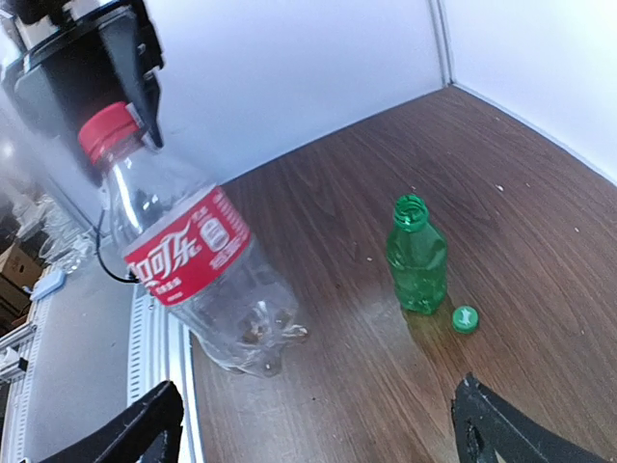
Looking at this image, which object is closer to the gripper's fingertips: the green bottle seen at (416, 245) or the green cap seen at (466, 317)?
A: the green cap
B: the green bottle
B
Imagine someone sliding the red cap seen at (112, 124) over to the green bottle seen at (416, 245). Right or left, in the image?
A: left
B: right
B
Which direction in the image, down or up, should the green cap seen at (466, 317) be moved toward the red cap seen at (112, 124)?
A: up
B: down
A
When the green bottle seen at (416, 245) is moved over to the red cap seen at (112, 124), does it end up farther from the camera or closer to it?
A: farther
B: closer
B
